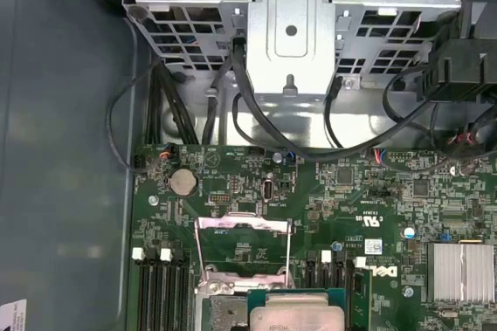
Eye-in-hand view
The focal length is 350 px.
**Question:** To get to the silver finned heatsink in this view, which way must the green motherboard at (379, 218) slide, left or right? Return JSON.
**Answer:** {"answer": "right"}

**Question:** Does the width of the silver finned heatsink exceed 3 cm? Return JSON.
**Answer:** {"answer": true}

